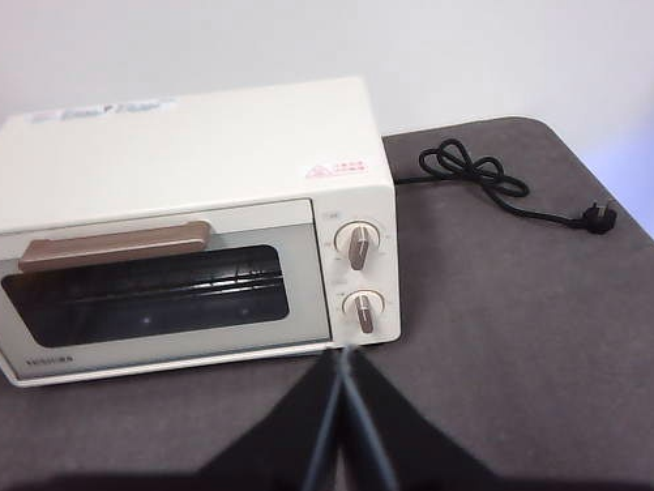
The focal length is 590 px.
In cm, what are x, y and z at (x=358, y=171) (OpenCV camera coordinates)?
(2.5, -5.8, 45.9)

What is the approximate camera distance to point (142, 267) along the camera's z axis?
1.568 ft

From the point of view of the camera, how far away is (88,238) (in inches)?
17.68

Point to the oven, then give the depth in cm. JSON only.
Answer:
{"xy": [180, 225], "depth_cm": 44.9}

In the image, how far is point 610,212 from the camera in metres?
0.68

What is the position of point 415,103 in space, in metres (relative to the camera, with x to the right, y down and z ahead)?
(0.135, -0.216, 0.893)

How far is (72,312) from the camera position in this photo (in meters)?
0.51

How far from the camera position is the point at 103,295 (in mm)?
496

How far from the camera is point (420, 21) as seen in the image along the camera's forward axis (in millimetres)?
812

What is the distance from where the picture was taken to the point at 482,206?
2.444 feet

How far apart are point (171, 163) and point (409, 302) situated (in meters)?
0.28

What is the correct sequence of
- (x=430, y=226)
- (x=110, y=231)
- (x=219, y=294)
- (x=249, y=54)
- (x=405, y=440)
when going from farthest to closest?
(x=249, y=54) > (x=430, y=226) > (x=219, y=294) > (x=110, y=231) > (x=405, y=440)

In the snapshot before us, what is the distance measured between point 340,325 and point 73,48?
1.768ft

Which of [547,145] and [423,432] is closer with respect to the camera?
[423,432]

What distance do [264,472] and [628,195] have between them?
112.7 cm

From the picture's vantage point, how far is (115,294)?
0.50 m

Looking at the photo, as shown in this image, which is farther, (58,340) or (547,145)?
(547,145)

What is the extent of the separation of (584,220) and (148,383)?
1.686 ft
